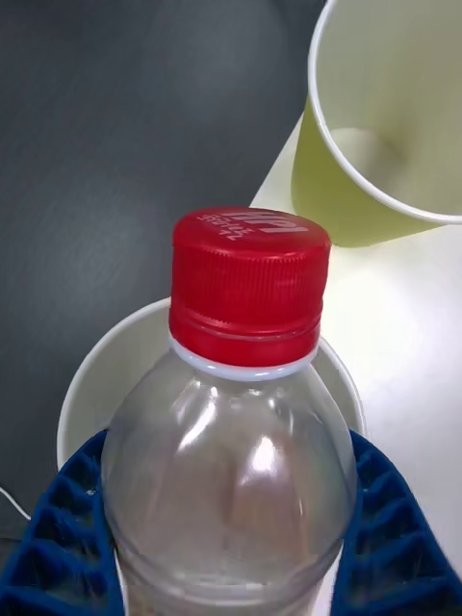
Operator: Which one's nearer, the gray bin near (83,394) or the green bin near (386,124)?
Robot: The gray bin
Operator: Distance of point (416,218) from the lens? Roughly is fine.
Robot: Approx. 0.26 metres
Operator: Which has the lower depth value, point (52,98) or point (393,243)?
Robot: Point (393,243)
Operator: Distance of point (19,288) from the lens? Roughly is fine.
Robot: Approx. 1.26 metres
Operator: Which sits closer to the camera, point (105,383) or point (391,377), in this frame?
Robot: Point (105,383)
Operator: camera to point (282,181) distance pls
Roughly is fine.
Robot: Approx. 0.49 metres
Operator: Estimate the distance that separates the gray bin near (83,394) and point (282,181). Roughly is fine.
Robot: Approx. 0.36 metres
